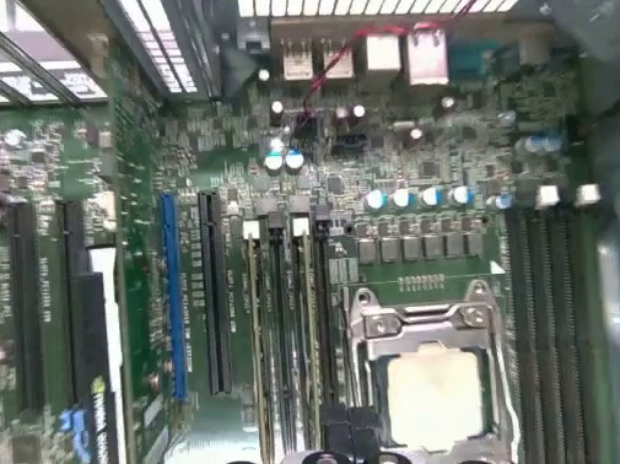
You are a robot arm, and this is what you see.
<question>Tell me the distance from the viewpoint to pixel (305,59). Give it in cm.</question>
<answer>21.4</answer>
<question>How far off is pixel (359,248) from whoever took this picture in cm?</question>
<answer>22.4</answer>
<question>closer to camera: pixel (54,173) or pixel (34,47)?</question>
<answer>pixel (34,47)</answer>
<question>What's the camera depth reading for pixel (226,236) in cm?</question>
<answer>22.2</answer>
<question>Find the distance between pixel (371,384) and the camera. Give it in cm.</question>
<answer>21.9</answer>
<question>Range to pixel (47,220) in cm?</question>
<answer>21.7</answer>
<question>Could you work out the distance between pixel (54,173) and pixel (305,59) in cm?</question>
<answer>12.2</answer>
